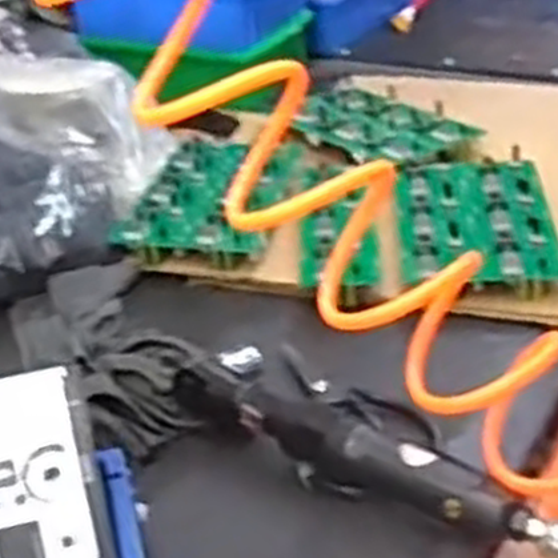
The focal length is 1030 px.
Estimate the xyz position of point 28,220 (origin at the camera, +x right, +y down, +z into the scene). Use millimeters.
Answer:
(-200, -46, 838)

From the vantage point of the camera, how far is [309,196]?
0.575 m

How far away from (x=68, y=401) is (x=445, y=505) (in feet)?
0.721

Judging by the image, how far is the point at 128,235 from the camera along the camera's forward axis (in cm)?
88.4

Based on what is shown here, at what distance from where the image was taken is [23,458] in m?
0.523

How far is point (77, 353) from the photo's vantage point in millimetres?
699

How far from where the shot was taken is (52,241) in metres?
0.847

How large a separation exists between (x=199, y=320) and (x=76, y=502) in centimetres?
31.7

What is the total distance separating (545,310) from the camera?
0.801 metres

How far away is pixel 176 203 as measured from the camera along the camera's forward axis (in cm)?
91.4

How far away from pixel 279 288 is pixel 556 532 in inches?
14.02

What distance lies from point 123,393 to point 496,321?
0.303 m

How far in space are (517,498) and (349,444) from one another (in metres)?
0.105

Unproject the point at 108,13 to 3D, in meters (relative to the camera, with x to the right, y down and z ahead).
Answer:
(-0.202, -0.314, 1.249)

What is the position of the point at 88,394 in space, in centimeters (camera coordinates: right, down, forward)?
(-12.5, 7.6, 67.9)

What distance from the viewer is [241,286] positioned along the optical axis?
869 millimetres

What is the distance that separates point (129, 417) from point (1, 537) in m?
0.183

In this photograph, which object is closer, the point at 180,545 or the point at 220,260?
the point at 180,545

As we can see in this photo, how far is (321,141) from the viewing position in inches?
41.06
